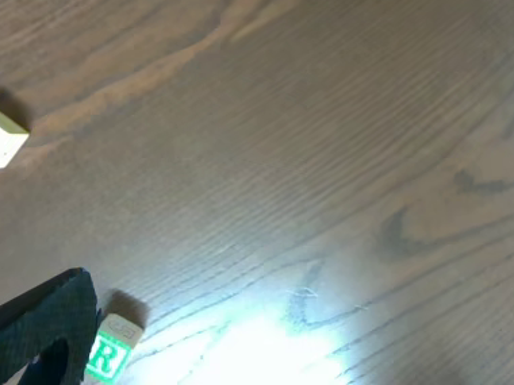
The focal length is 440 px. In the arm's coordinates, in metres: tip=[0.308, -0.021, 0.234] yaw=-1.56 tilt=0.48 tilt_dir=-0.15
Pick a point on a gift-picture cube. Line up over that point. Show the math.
Gift-picture cube: pixel (119, 335)
Spot straight below the gripper: (279, 198)
Error right in the image ≈ -0.113 m
Error up in the image ≈ -0.095 m
Image right, in the arm's axes = (cos(yaw), sin(yaw)) = (cos(-1.56), sin(-1.56)) = (0.011, -1.000)
Image up, in the arm's axes = (-sin(yaw), cos(yaw)) = (1.000, 0.011)
Move = error right × image right + error up × image up = -0.113 × (0.011, -1.000) + (-0.095) × (1.000, 0.011) = (-0.096, 0.112) m
New position = tip + move = (0.308, -0.021) + (-0.096, 0.112) = (0.212, 0.091) m
Distance to move = √((-0.096)² + 0.112²) = 0.148 m
Already lined up (within 0.02 m)? 0.148 ≥ 0.02, so no
